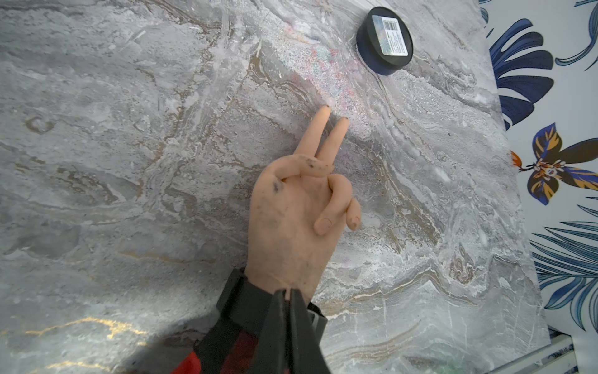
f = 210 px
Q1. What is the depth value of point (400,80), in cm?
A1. 32.9cm

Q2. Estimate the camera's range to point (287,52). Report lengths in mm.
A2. 252mm

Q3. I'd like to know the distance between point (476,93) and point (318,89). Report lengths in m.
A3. 0.384m

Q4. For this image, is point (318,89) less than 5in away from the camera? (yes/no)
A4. no

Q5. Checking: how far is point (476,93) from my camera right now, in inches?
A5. 16.6in

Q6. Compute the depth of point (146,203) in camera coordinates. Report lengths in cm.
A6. 16.5cm

